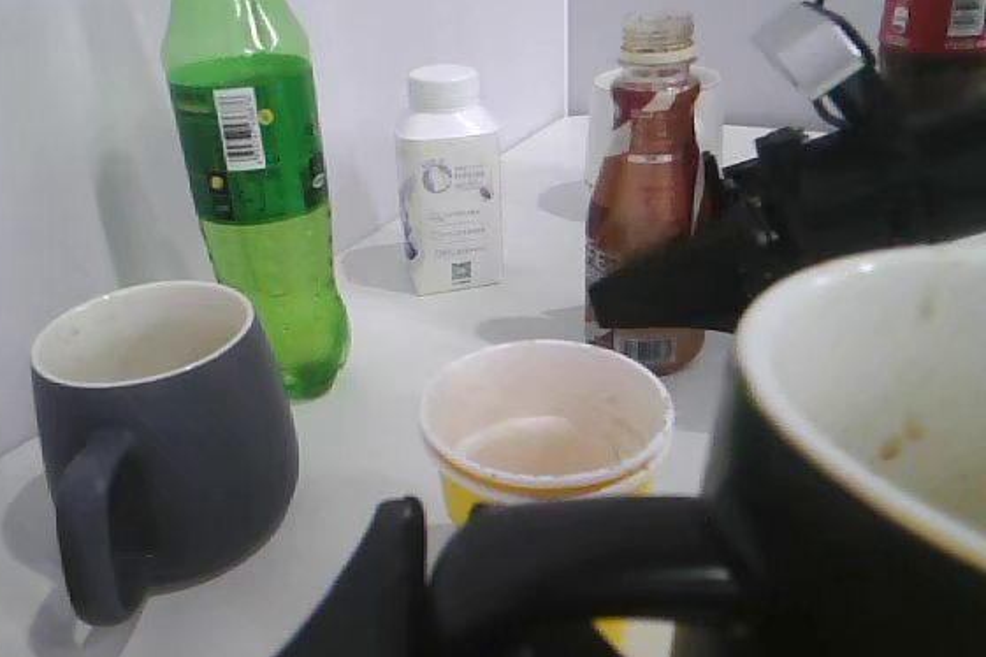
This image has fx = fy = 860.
Input: Does the white bottle near (449, 151) stretch wider than 2 cm?
Output: Yes.
Input: Which one is farther, camera-wise: the black cup near (819, 582) or the white bottle near (449, 151)?
Output: The white bottle.
Input: distance the white bottle near (449, 151) and the black cup near (819, 582)
Output: Roughly 40.7 cm.
Input: Longest side of the white bottle near (449, 151) — how long?
Output: Roughly 12.4 cm.
